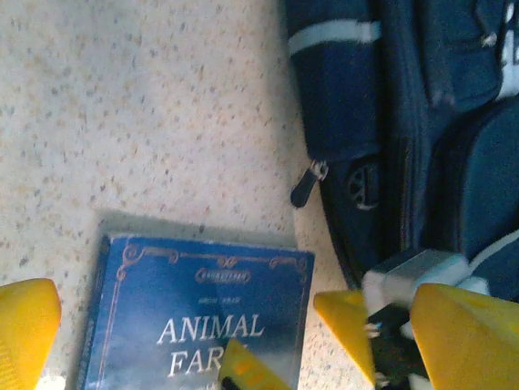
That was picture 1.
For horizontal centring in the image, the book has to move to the right.
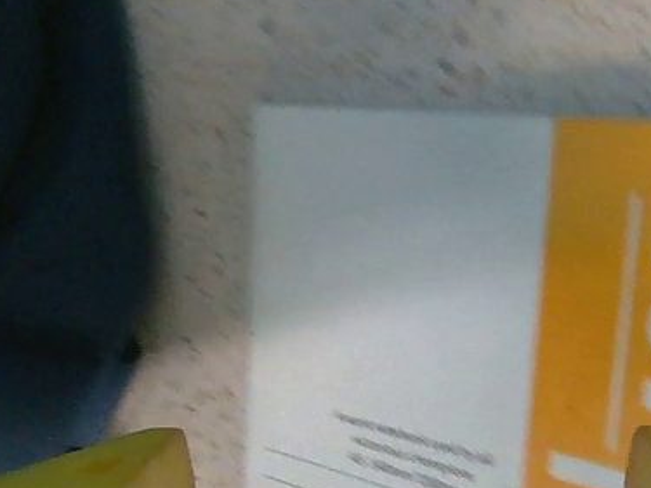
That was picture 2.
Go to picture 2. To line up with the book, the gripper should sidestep right.
